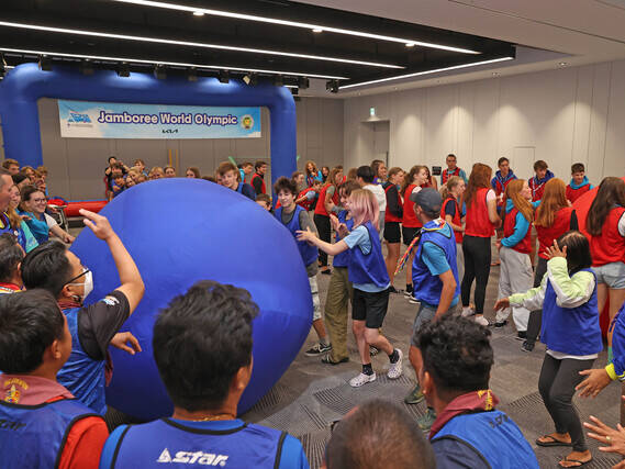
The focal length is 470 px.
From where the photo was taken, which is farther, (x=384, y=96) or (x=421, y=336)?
(x=384, y=96)

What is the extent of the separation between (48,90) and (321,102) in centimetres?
1094

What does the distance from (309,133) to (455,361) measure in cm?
1722

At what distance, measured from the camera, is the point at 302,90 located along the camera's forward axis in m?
16.1

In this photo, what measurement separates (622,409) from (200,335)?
2269mm

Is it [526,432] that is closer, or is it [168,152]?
[526,432]

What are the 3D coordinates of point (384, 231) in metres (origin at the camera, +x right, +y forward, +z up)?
(1.03, 6.60, 0.05)

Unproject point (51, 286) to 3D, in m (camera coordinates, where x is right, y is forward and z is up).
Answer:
(-1.03, 1.85, -0.20)

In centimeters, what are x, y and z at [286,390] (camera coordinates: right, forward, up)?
(-22, 383, -128)

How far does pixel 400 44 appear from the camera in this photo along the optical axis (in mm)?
10741

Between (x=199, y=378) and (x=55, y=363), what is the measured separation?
577 mm

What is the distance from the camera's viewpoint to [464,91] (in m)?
13.5

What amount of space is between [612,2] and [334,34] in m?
5.34

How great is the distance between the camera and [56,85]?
29.3ft

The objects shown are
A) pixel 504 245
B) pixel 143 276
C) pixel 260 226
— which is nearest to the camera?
pixel 143 276

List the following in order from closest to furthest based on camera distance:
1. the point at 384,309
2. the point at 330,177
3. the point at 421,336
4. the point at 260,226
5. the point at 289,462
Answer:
the point at 289,462 → the point at 421,336 → the point at 260,226 → the point at 384,309 → the point at 330,177

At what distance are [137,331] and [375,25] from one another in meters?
7.04

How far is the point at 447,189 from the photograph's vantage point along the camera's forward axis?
556 centimetres

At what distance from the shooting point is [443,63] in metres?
11.5

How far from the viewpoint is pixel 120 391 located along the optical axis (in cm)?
276

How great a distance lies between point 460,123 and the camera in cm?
1368

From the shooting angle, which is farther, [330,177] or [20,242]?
[330,177]

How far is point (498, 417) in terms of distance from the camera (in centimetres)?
133
